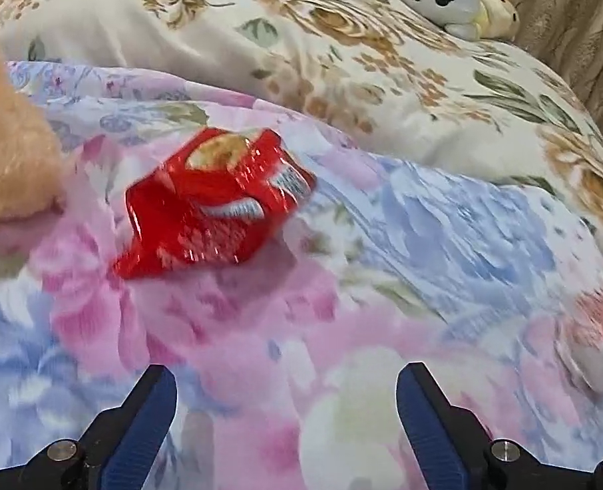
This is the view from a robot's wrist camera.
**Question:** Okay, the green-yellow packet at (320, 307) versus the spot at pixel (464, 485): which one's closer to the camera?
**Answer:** No green-yellow packet visible

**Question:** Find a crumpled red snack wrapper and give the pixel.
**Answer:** (212, 203)

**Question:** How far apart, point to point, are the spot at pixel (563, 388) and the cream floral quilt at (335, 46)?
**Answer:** Approx. 35.2 centimetres

